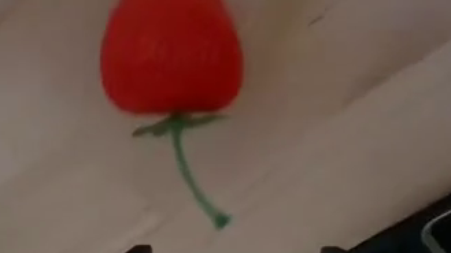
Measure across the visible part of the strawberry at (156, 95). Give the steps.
Physical span ~ 3.5 cm
Opposite edges: (103, 90), (230, 102)
Span in the image = sqrt((230 - 103)**2 + (102 - 90)**2) = 128 px
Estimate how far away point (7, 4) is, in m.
0.133
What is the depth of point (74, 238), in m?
0.173
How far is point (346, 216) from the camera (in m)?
0.175
